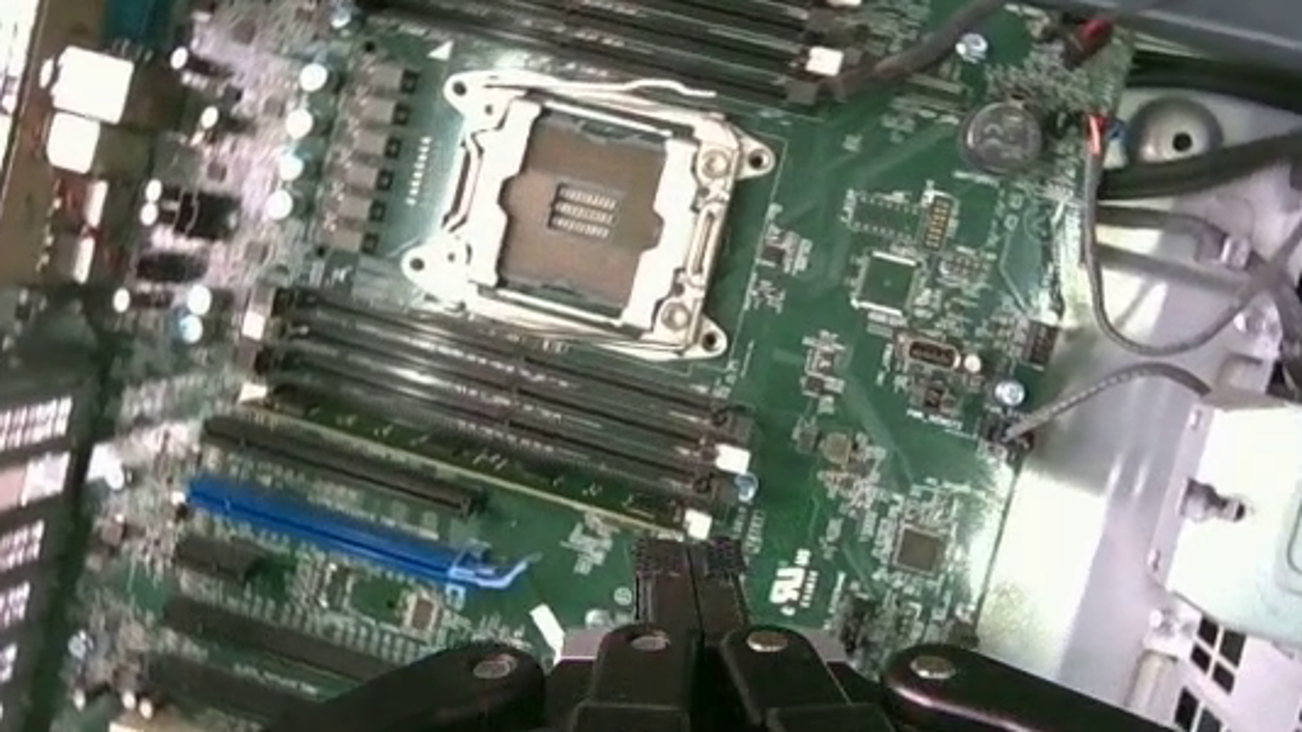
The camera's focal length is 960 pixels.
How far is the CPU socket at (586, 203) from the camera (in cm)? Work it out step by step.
True size ~ 8.3 cm
Edge pixels: (459, 172), (719, 236)
Size in pixels = sqrt((719 - 459)**2 + (236 - 172)**2) = 268 px
Depth = focal length * true size / size in pixels = 960 * 8.3 / 268 = 29.7 cm
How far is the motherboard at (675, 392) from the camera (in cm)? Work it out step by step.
True size ~ 28.8 cm
Edge pixels: (106, 296), (1027, 452)
Size in pixels = sqrt((1027 - 106)**2 + (452 - 296)**2) = 934 px
Depth = focal length * true size / size in pixels = 960 * 28.8 / 934 = 29.6 cm
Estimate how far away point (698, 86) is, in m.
0.288
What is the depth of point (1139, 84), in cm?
28.9
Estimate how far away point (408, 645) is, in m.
0.305
